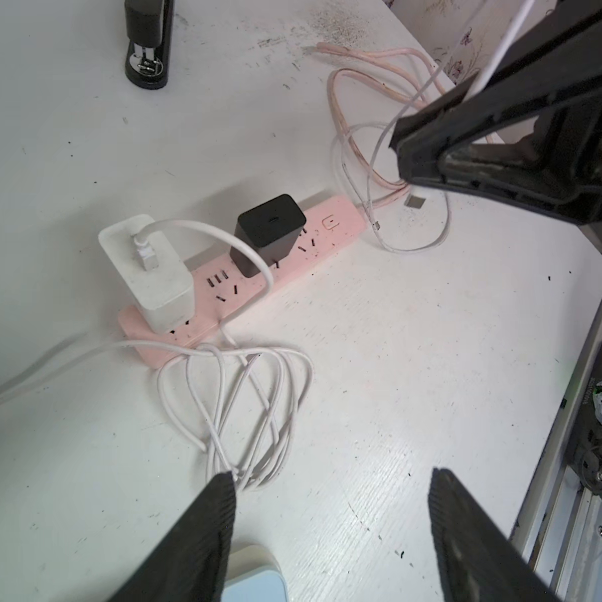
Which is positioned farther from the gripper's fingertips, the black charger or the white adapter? black charger
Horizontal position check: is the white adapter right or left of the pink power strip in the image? left
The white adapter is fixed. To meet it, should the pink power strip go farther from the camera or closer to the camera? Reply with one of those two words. closer
